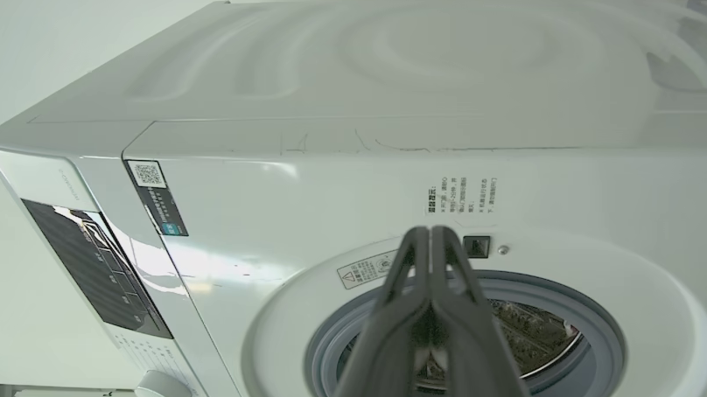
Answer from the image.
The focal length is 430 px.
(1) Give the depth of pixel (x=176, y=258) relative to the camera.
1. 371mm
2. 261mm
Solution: 1
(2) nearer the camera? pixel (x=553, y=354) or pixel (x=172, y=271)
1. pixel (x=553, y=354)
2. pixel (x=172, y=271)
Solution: 2
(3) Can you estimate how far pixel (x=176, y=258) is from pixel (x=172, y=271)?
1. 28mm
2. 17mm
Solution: 2
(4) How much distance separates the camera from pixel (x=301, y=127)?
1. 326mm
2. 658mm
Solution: 1
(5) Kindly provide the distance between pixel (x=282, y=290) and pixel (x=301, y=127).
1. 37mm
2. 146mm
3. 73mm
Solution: 2
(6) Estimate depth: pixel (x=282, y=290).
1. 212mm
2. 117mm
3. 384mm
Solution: 3
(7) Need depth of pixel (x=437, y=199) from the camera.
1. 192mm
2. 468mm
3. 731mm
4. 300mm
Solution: 4
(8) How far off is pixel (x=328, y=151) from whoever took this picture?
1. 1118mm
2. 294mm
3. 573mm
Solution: 2
